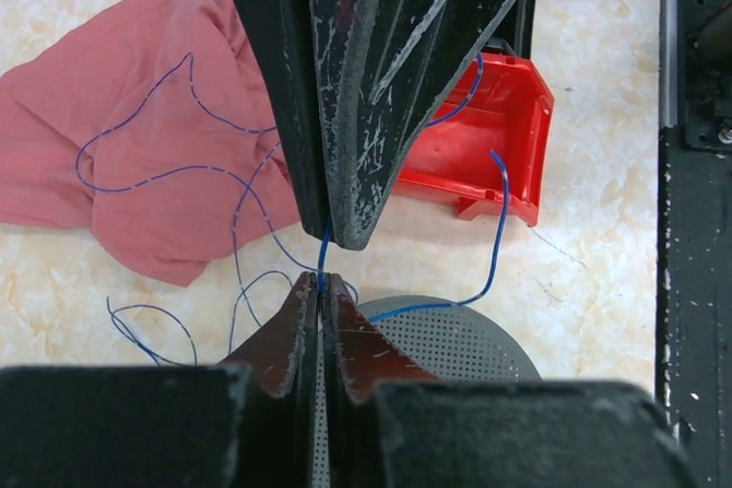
After mirroring the image left-to-right, on which side of the gripper, right or left, would the perforated grey flange sit?

Left.

In the camera image, does the perforated grey flange fail to be on the gripper's right?

No.

